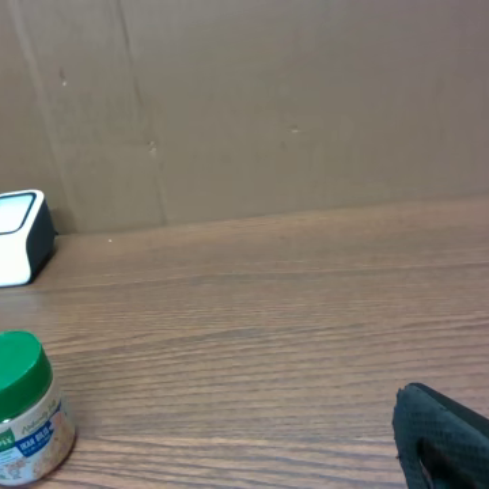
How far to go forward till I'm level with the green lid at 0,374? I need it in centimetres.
14.5 cm.
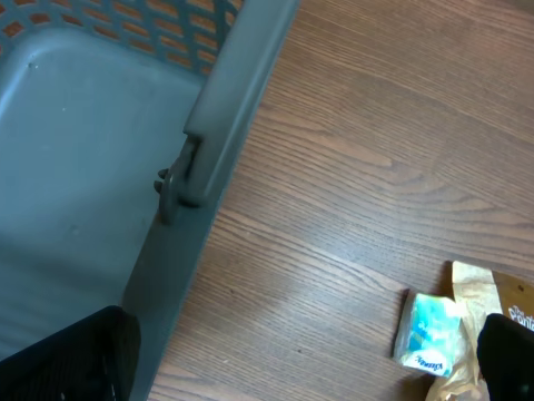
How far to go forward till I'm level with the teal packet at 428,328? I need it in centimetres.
19.2 cm.
